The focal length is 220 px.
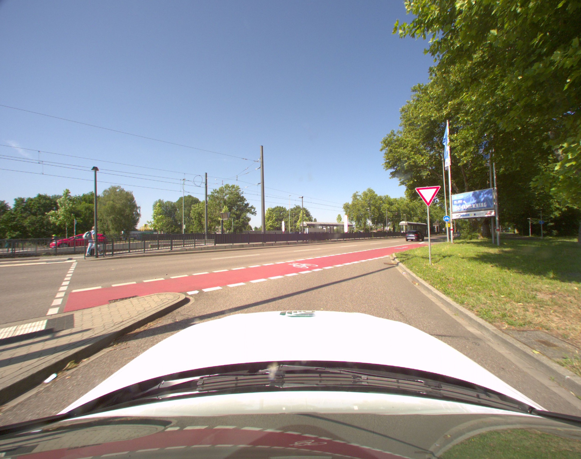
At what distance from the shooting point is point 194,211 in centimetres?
6779

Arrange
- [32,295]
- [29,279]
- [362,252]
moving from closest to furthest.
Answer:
[32,295]
[29,279]
[362,252]

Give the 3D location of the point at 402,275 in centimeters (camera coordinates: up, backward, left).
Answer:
(-159, -743, -370)

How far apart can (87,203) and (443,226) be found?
8996 centimetres

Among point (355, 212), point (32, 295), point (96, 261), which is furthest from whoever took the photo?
point (355, 212)

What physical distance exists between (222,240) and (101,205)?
200 feet

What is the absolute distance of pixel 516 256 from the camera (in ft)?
31.2

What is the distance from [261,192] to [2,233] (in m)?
67.4

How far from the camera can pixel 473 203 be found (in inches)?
691

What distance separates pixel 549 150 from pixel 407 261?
6.36 m

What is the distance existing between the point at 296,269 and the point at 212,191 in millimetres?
59612

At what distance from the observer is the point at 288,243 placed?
20605 millimetres

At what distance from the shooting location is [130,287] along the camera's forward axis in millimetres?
5799

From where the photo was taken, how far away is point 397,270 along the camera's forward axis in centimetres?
838

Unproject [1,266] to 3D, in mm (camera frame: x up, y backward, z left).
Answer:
(-1554, -8851, 11922)

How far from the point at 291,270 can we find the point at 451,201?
18.1 meters

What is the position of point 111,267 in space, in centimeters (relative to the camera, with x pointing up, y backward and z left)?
(-157, -881, 742)

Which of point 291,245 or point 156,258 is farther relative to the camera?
point 291,245

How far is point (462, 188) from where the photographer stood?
28860 mm

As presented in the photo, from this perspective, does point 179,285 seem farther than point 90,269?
No

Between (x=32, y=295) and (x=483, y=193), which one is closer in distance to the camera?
(x=32, y=295)

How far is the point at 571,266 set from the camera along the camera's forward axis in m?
7.16

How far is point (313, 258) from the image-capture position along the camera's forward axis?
1181 cm
